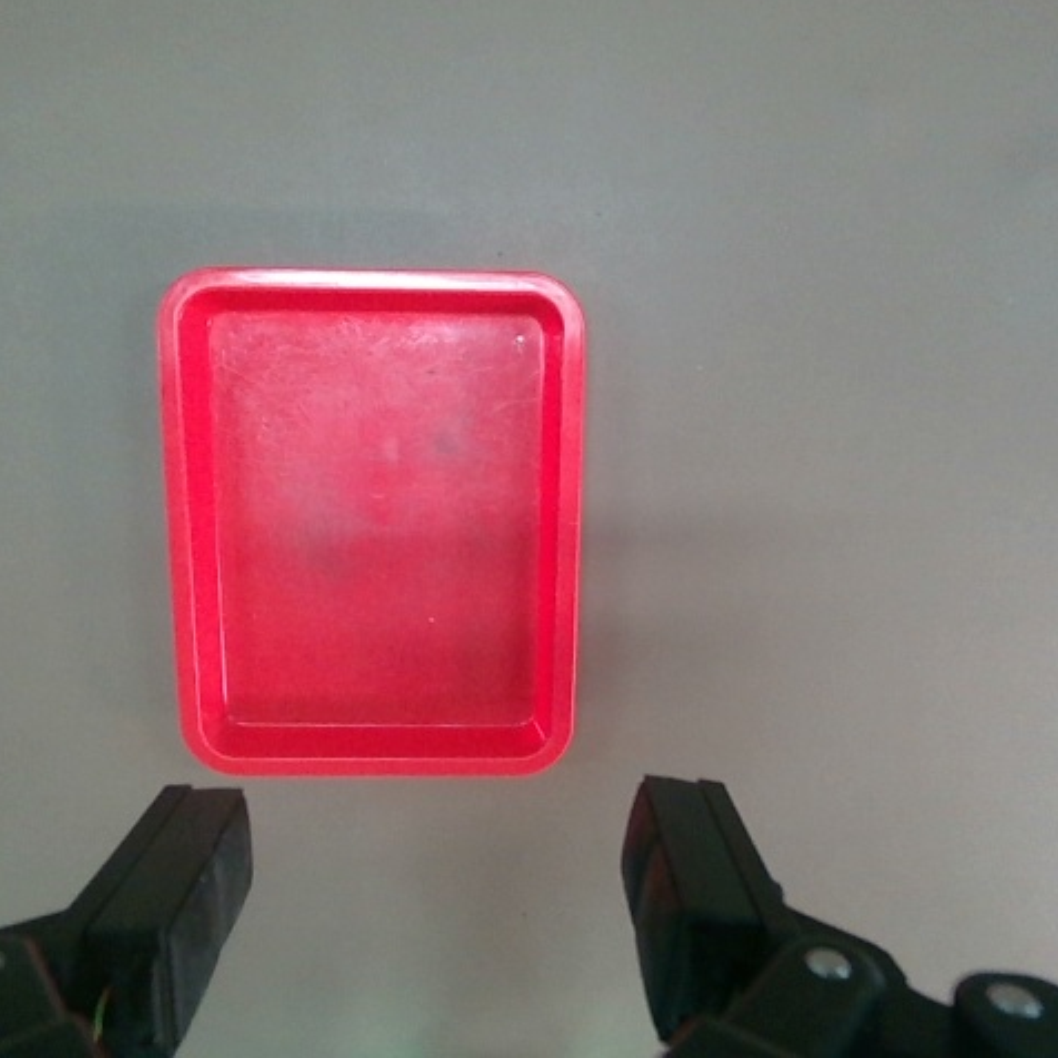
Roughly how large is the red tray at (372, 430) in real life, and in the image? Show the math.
Physical size ≈ 32.8 cm
Opposite edges: (364, 772), (372, 272)
Size in pixels = sqrt((372 - 364)^2 + (772 - 272)^2) = 500 px
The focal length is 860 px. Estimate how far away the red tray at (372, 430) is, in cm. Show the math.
Distance from the camera = focal length * physical size / size in pixels = 860 * 32.8 / 500 = 56.4 cm
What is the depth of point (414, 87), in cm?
53.2
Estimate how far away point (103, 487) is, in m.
0.573
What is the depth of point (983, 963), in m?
0.662
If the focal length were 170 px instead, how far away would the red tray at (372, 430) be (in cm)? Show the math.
Distance from the camera = focal length * physical size / size in pixels = 170 * 32.8 / 500 = 11.2 cm
